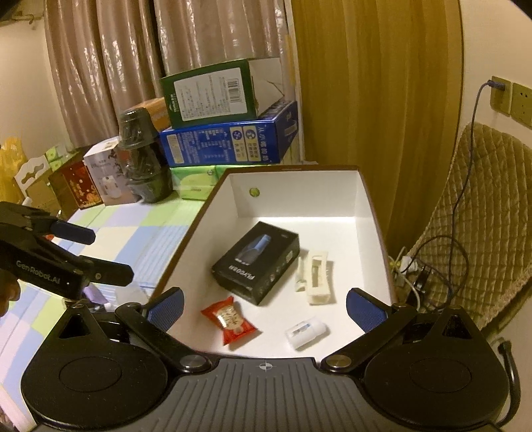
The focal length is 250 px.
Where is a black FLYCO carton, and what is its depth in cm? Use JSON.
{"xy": [256, 263], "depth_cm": 36.3}
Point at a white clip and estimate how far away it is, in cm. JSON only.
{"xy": [317, 277], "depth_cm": 35.1}
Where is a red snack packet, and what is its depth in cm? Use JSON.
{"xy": [229, 318], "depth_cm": 31.5}
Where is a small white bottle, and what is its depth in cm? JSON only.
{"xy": [306, 332], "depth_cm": 28.8}
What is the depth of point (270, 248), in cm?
38.3
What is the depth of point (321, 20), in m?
0.447
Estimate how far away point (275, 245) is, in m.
0.389
